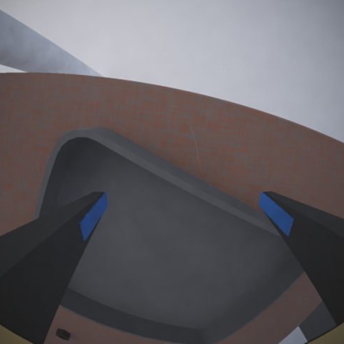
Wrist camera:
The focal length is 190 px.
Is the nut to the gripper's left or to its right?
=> Left
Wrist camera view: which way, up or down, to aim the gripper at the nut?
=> Down
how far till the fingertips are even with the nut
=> 1.6 centimeters
